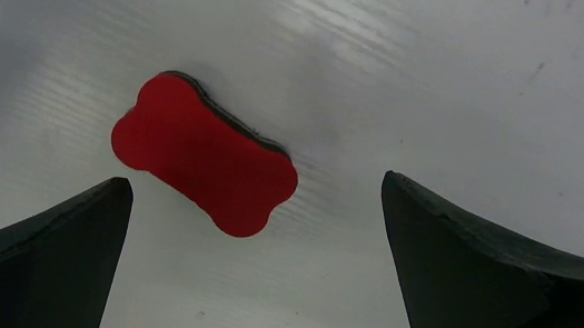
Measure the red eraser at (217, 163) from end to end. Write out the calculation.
Actual span ≈ 7.0 cm
Edge pixels: (136, 105), (276, 205)
Span in the image = √((276 - 136)² + (205 - 105)²) = 172 px
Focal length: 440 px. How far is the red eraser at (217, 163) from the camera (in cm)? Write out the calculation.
Depth = focal length × actual span / span in the image = 440 × 7.0 / 172 = 17.9 cm
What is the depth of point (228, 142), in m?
0.175
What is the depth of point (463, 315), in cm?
8.9
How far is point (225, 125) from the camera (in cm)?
17.3
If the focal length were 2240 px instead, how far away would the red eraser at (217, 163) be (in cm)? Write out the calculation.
Depth = focal length × actual span / span in the image = 2240 × 7.0 / 172 = 91.2 cm
